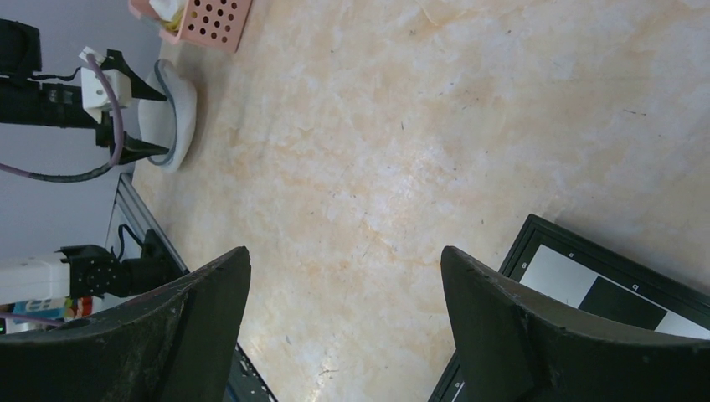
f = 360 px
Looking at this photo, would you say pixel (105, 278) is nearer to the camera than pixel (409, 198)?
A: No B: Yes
A

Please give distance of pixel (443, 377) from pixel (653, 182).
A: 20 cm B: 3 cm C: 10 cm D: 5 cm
A

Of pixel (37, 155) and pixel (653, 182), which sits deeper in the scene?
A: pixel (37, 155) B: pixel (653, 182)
A

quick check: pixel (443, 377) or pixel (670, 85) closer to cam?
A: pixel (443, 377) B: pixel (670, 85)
B

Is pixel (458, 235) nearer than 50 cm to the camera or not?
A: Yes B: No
A

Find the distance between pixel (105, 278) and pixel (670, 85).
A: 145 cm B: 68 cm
B

